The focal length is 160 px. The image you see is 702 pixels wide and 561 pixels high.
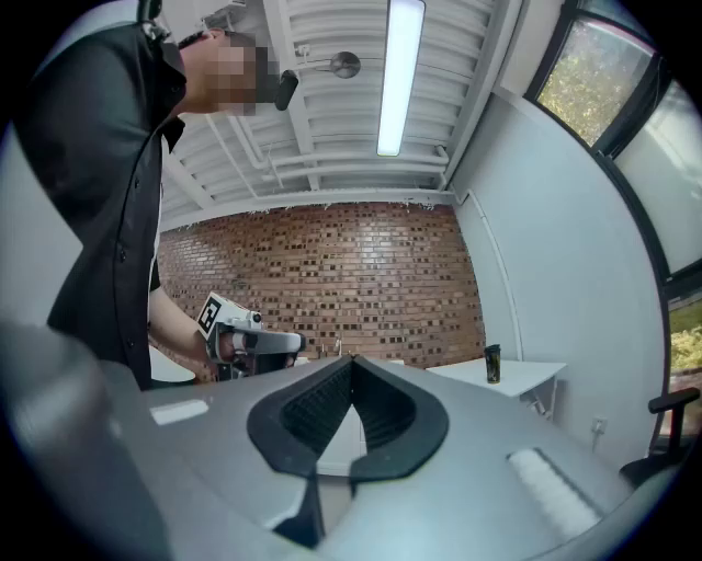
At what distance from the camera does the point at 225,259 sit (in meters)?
1.602

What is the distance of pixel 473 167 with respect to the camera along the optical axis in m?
1.256

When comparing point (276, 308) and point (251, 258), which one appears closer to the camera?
point (276, 308)

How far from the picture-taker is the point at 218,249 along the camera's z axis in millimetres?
1654

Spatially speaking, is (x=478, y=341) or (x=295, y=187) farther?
(x=295, y=187)

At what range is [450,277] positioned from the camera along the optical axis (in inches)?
57.52

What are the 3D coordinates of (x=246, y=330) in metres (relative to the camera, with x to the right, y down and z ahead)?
(-0.145, 0.072, 0.194)

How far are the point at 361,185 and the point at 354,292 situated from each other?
1473 mm

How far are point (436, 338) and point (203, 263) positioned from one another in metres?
2.635

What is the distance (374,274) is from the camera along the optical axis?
58.70 inches

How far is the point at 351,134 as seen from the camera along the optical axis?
140.7 centimetres

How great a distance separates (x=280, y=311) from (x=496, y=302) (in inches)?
74.21

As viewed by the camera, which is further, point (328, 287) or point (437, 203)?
point (437, 203)

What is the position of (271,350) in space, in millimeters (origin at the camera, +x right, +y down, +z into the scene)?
(-106, 93, 189)

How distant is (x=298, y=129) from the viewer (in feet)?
3.833

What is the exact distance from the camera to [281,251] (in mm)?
1600

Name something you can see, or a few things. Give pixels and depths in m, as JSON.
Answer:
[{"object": "bottle", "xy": [493, 363], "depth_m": 0.633}]

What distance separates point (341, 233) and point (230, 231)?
1395mm
